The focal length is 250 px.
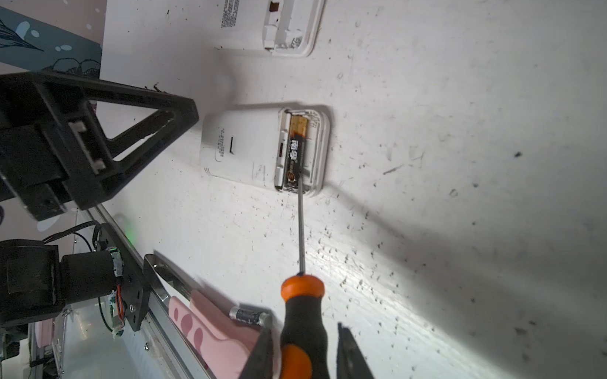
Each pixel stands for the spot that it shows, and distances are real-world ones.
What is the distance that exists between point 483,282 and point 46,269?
436 mm

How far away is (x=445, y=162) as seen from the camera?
120mm

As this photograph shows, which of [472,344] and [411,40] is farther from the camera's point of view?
[411,40]

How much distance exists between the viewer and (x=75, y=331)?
57.6 cm

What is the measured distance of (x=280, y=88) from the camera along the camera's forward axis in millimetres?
189

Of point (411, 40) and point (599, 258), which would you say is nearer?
point (599, 258)

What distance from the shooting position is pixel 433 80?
124 millimetres

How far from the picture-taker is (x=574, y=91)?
0.094 metres

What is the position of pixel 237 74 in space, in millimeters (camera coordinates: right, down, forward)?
(-57, -94, 221)

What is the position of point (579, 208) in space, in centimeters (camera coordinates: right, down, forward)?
(10.4, 0.7, 9.2)

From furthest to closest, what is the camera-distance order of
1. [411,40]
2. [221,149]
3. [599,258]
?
1. [221,149]
2. [411,40]
3. [599,258]

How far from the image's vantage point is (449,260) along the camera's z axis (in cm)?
11.8

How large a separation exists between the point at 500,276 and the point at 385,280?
52 millimetres

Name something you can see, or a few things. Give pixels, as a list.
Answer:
- screwdriver [303,287]

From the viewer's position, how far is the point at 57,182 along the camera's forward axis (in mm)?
136

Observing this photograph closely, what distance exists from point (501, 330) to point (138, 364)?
16.84 inches

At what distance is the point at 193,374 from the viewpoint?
25.6 cm

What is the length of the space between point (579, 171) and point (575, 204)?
1.2cm
